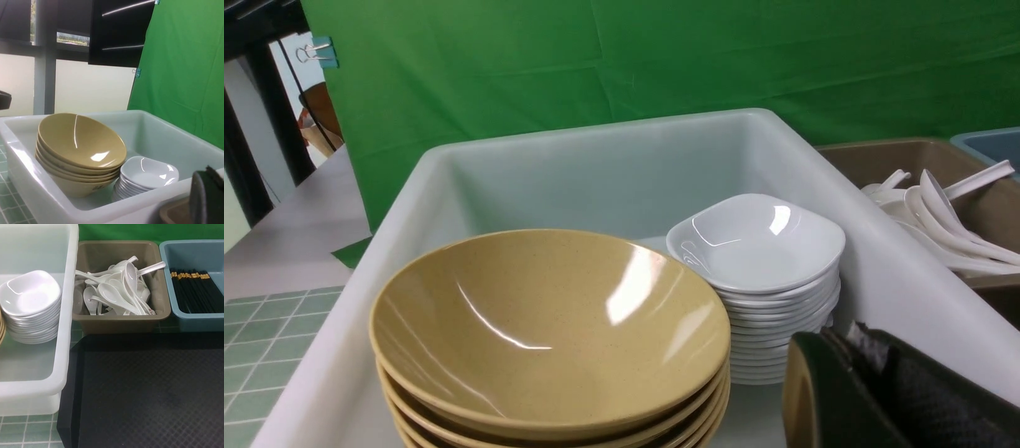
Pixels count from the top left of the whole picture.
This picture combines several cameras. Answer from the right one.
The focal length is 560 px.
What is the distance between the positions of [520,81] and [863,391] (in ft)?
2.021

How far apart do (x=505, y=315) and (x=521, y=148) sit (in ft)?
0.893

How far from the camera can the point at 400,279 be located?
1.225ft

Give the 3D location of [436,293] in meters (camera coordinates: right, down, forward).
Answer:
(-0.132, 0.044, 0.396)

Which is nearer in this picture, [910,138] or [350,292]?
[350,292]

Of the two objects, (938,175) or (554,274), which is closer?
(554,274)

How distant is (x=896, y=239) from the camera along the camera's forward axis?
0.404m

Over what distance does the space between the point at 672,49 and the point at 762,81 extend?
0.378 feet

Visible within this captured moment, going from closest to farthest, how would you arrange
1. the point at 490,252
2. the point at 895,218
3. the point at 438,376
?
the point at 438,376, the point at 490,252, the point at 895,218

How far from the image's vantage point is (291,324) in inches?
24.78

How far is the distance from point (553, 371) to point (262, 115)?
1.157 metres

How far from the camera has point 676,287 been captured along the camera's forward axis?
420 mm

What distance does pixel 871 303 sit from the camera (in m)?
0.422

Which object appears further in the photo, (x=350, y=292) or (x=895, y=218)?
(x=895, y=218)

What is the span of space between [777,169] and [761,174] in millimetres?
53

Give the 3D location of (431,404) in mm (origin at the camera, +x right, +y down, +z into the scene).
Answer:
(-96, 86, 281)

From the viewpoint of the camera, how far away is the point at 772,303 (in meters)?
0.403

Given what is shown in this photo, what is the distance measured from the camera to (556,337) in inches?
17.10

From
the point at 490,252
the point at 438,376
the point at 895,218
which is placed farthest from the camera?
the point at 895,218

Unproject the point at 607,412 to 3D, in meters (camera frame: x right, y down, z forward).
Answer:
(-0.011, 0.119, 0.369)

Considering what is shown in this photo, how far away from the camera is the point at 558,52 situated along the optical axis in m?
0.638

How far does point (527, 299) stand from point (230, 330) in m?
0.415

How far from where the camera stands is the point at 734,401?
1.547ft
